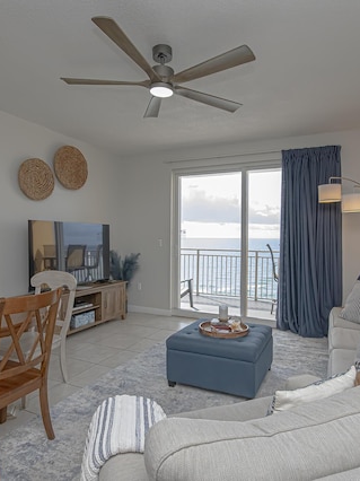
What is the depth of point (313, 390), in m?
1.057
